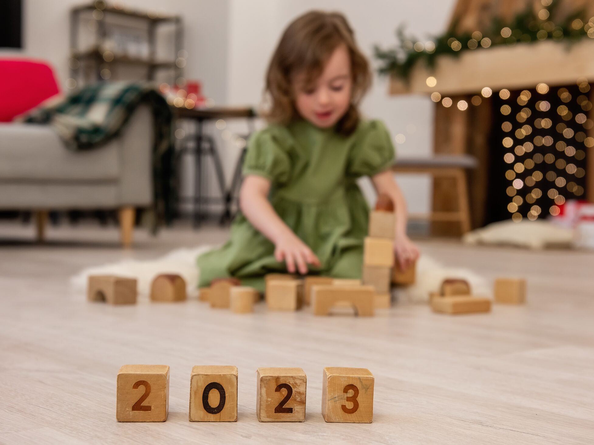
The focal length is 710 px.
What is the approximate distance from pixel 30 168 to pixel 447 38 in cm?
233

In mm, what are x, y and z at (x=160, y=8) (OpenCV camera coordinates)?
(-1043, -1635, 5454)

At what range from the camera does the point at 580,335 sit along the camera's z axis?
1.02m

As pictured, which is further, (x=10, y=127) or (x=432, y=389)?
(x=10, y=127)

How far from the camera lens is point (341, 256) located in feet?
4.73

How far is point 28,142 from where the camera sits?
2370 mm

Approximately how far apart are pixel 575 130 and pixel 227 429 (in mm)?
3568

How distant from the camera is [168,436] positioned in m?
0.54

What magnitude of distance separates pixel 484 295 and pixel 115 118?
1.54 meters

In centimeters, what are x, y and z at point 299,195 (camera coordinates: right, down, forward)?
(0, -6, 152)

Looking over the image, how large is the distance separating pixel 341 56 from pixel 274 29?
12.7 ft

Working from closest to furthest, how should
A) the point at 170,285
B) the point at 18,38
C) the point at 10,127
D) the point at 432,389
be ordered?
the point at 432,389 → the point at 170,285 → the point at 10,127 → the point at 18,38

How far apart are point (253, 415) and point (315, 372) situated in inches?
6.4

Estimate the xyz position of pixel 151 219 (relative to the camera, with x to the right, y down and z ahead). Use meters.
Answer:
(-0.54, -0.01, 2.64)

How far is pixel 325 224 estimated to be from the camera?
151 cm

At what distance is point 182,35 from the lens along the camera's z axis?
5.48 meters

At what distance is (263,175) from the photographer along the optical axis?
1.45m

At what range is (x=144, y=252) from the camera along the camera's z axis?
2.38 m

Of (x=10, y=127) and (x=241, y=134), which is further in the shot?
(x=241, y=134)

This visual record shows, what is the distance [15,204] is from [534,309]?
1767 mm

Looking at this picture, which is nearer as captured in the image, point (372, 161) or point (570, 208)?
point (372, 161)

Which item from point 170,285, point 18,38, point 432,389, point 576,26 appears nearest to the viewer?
point 432,389

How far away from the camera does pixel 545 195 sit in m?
3.84
